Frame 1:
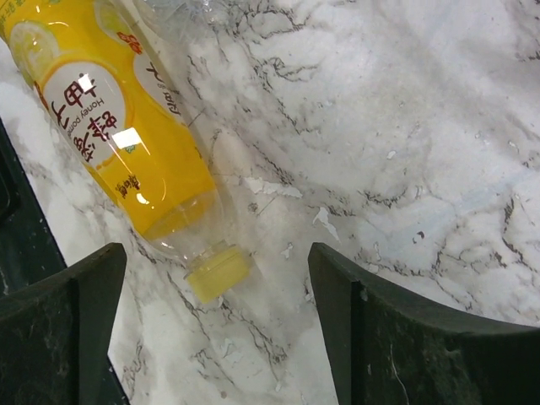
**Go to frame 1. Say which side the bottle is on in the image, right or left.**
left

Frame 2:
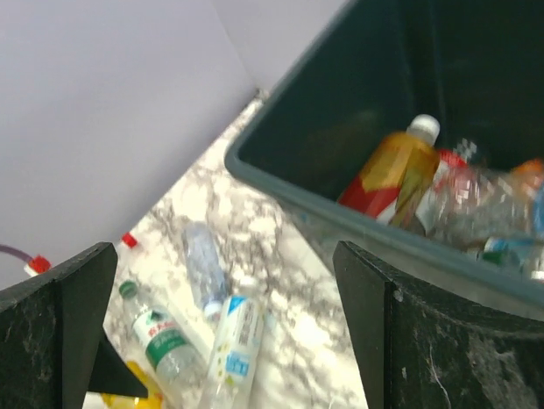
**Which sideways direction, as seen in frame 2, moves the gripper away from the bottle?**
left

